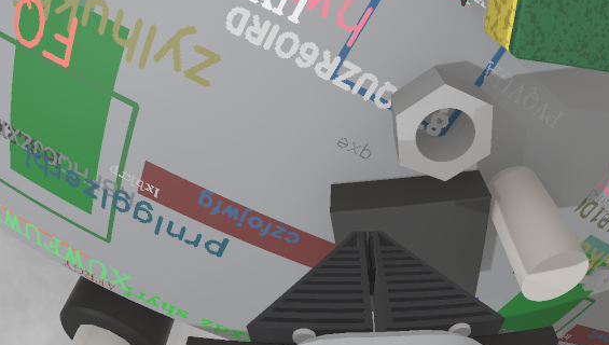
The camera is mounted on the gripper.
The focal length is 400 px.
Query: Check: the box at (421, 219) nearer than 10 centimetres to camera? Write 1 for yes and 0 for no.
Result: 0
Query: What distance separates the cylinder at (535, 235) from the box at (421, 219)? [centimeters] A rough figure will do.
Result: 5 centimetres
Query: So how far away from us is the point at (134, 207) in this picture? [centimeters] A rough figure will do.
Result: 21 centimetres
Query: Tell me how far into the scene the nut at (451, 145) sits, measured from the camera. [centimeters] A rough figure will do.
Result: 16 centimetres
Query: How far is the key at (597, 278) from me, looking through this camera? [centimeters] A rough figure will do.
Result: 22 centimetres
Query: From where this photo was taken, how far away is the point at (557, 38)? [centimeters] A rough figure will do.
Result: 11 centimetres
